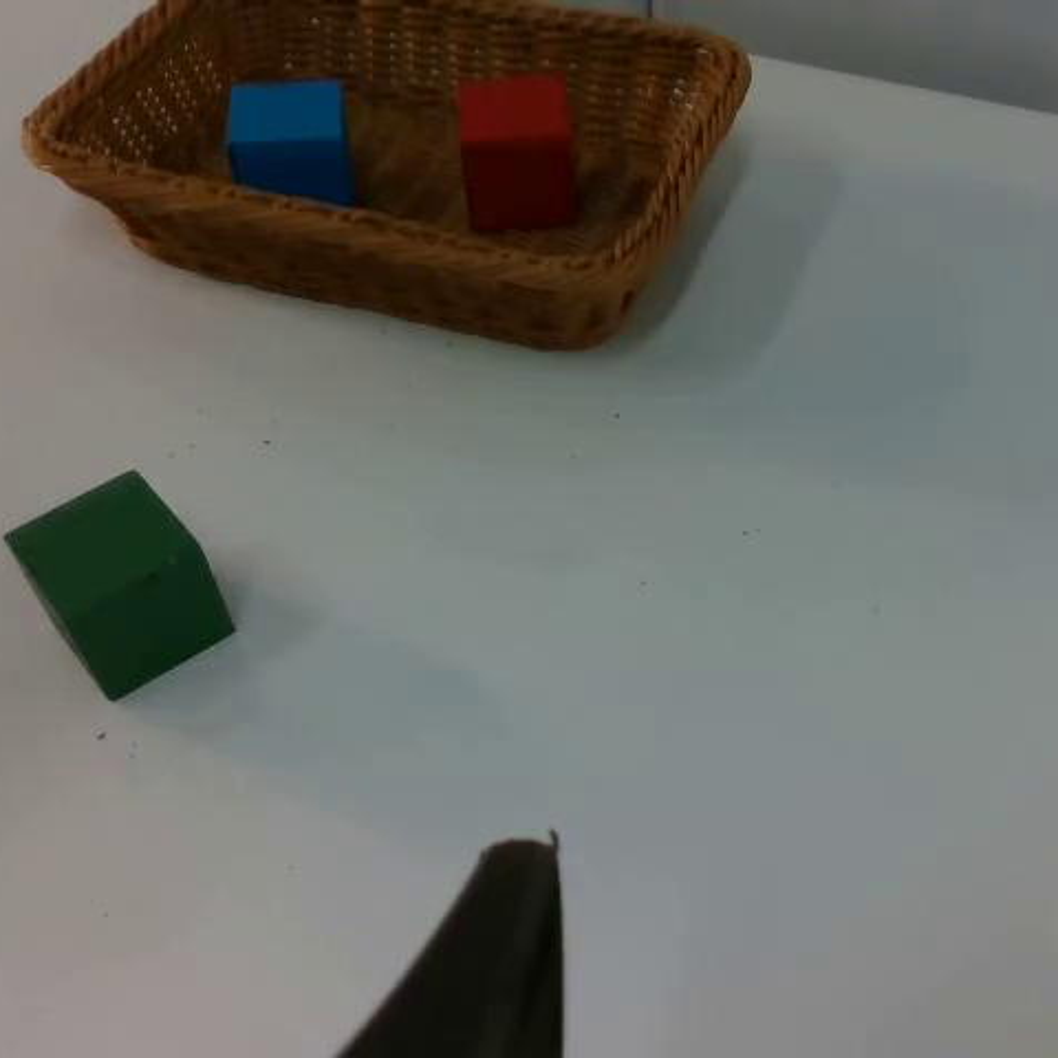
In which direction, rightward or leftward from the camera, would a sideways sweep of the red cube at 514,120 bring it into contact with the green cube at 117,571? Leftward
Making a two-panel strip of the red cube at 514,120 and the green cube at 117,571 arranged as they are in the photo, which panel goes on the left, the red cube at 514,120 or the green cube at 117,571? The green cube
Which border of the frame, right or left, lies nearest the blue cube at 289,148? Left
